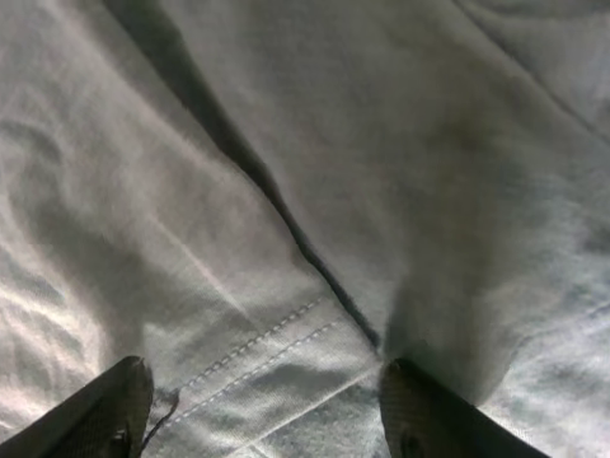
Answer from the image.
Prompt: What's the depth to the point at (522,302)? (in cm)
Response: 9.0

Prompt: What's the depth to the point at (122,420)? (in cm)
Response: 7.8

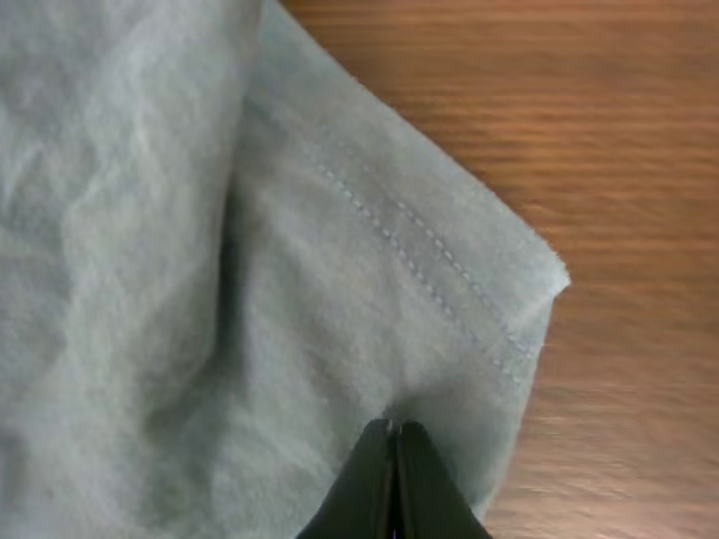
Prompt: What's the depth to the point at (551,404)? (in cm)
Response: 9.6

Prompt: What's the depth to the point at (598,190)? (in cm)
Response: 9.5

